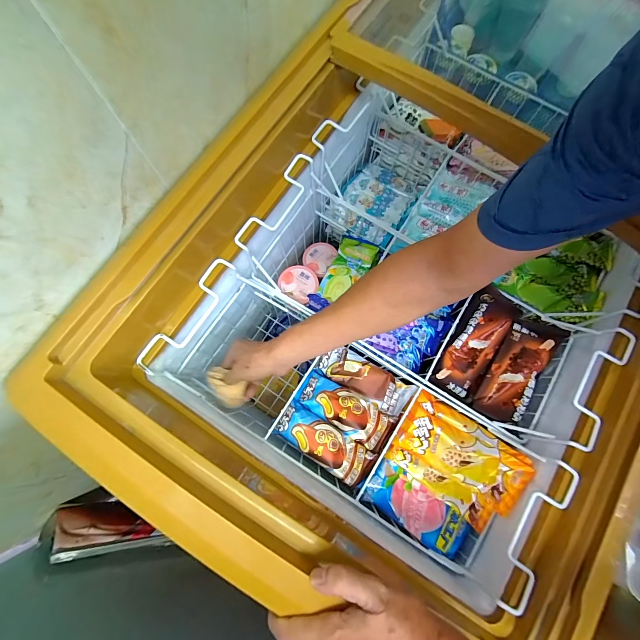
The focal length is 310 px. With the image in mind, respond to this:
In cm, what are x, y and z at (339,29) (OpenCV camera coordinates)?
(2.8, -41.7, 44.9)

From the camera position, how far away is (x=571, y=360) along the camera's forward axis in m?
0.52

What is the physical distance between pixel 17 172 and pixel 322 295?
463mm

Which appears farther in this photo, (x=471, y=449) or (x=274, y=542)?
(x=471, y=449)

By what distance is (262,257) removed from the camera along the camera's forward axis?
55.8 centimetres

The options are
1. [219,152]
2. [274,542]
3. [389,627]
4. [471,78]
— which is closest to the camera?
[389,627]

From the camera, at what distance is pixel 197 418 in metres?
0.43

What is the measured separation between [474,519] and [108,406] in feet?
1.74

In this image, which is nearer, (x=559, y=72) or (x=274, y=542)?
(x=274, y=542)

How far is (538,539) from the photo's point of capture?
392mm

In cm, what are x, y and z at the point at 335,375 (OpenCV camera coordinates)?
(2.9, 10.1, 57.2)

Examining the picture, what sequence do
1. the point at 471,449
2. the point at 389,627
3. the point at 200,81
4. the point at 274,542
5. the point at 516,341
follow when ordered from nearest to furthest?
the point at 389,627
the point at 274,542
the point at 200,81
the point at 471,449
the point at 516,341

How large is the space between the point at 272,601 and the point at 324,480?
0.20 metres

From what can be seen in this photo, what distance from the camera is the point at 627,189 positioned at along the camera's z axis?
0.708ft

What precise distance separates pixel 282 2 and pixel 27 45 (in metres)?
0.31

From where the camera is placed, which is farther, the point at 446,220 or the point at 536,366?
the point at 446,220

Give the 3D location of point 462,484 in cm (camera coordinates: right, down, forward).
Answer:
(22.3, 25.6, 48.9)

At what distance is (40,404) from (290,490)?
295mm

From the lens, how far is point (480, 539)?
0.47m

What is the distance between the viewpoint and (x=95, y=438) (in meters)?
0.31

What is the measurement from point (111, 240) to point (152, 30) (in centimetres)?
21.2

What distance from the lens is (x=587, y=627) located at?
1.111 feet

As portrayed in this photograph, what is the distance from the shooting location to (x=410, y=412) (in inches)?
20.21
